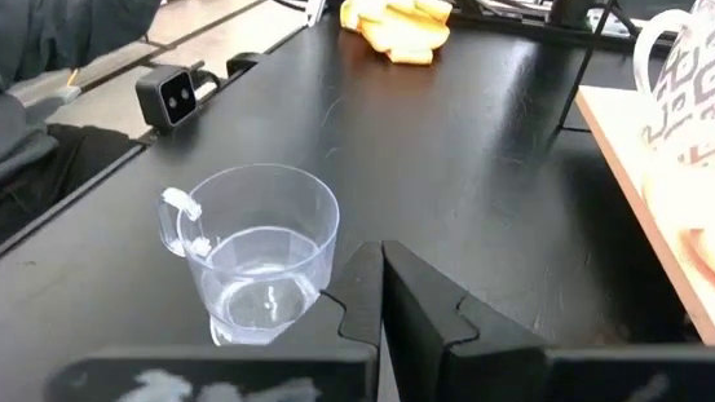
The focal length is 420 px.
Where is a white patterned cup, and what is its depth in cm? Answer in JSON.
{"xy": [700, 95], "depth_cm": 26.9}
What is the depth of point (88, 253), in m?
0.267
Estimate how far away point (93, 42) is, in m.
0.724
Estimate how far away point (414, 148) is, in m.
0.379
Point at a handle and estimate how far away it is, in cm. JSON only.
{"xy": [173, 198], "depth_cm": 19.8}
